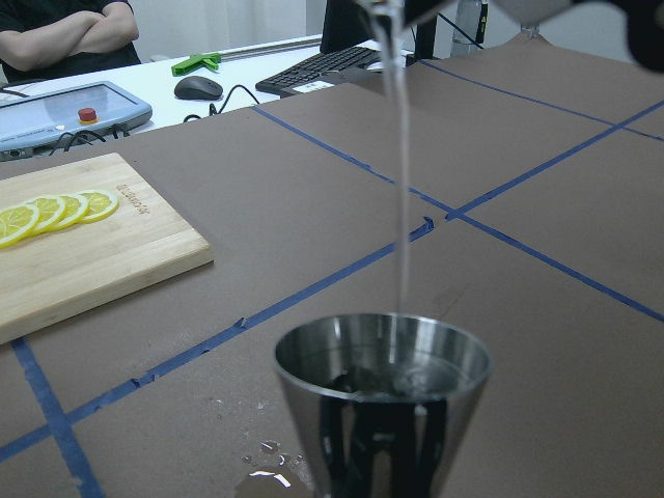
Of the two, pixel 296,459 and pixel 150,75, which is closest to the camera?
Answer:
Pixel 296,459 is the nearer one.
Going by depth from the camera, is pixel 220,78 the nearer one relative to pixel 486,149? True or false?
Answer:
False
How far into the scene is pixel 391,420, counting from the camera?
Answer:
Around 8.9cm.
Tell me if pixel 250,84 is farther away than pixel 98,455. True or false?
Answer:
True
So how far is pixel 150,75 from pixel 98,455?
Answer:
111.3cm
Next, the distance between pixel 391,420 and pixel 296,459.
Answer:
21.4cm or so.
